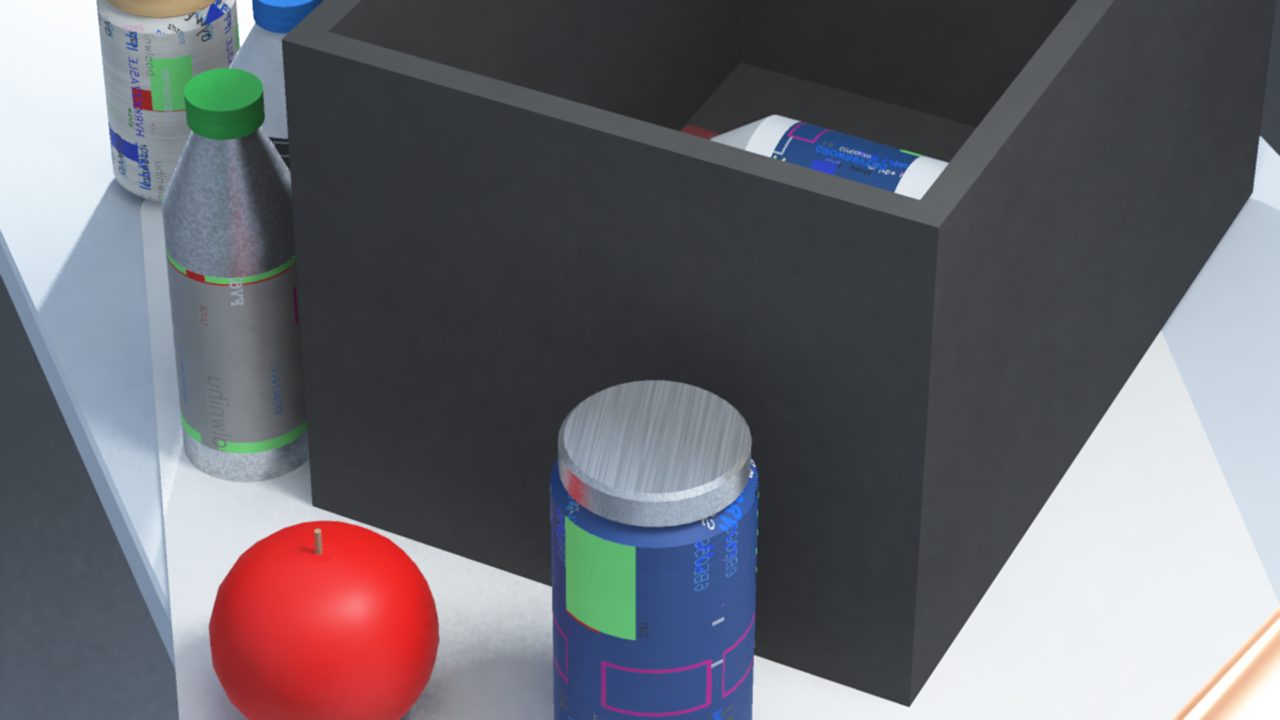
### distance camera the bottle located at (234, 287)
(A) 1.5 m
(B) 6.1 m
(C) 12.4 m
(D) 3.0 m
A

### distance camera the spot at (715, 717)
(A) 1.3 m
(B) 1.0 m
A

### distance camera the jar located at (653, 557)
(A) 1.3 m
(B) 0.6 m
A

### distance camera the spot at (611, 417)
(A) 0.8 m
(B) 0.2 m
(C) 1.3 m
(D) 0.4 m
C

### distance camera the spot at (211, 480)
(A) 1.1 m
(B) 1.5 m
B

